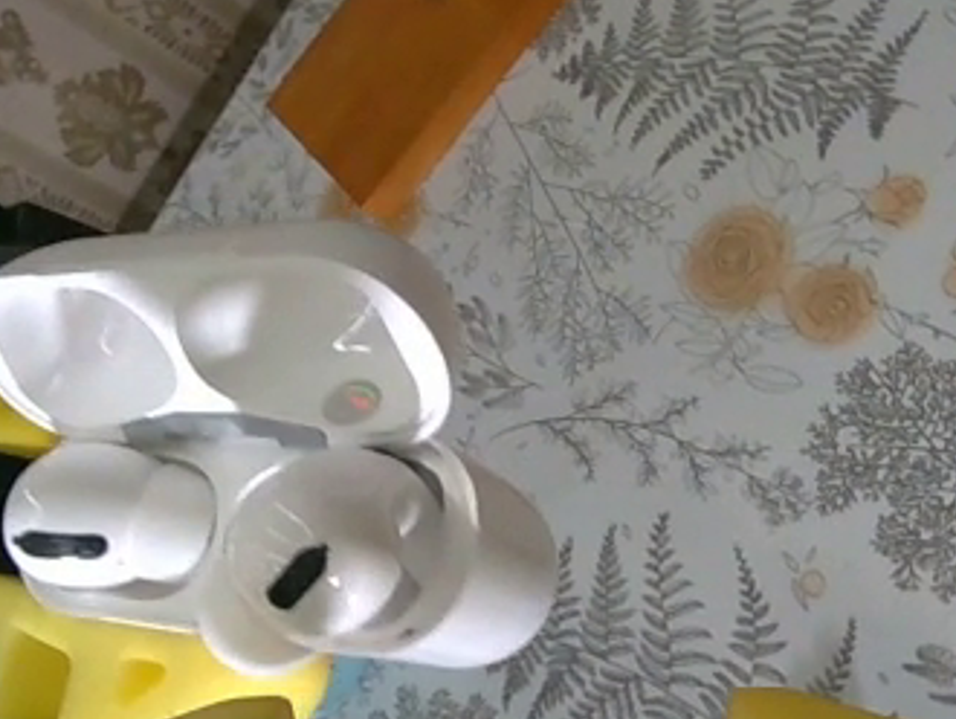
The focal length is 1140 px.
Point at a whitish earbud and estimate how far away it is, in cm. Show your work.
Location: (99, 517)
Opposite edges: (4, 516), (212, 516)
Size in the image = 212 - 4 = 208 px
Actual size ≈ 2.2 cm
Distance from the camera = focal length · actual size / size in the image = 1140 · 2.2 / 208 = 12.1 cm
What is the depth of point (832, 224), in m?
0.378
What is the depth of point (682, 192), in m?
0.423
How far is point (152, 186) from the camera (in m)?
0.725
